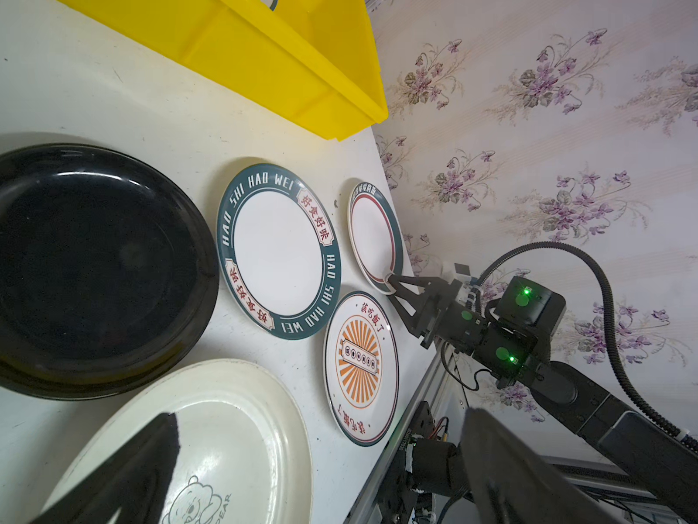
Which is farther from the spot the photo was taken from, the point at (47, 442) or the point at (341, 459)?
The point at (341, 459)
Please determine whether the point at (416, 239) is closer to the camera than the black plate near (63, 267). Return a boolean.
False
Is the camera more than 310 mm away from the point at (112, 177)? Return a boolean.
False
Work out how far the point at (190, 219) is from the camera's viewpoint.
About 226 mm
I'm wondering how far the point at (190, 219) is from the black plate near (63, 267).
About 85 mm
Does the point at (334, 126) lie farther from the camera than the point at (449, 200)? Return a boolean.
False
From the point at (334, 126), how far is the point at (112, 177)?
About 299 mm
